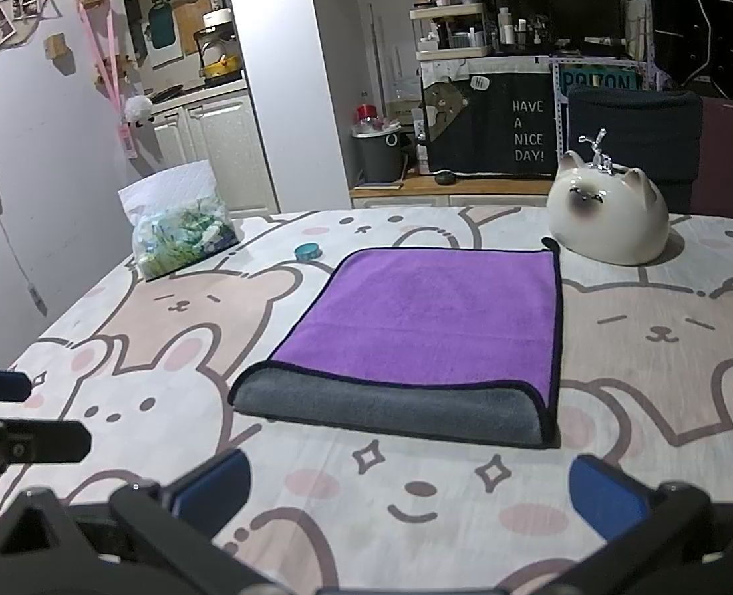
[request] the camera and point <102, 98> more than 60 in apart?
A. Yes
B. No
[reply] B
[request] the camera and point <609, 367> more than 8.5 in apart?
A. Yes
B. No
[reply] A
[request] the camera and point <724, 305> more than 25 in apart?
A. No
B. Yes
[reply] A
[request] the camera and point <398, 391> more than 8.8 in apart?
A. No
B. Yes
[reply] B
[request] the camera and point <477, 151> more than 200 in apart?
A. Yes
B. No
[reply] B
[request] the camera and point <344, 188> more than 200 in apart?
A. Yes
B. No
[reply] B
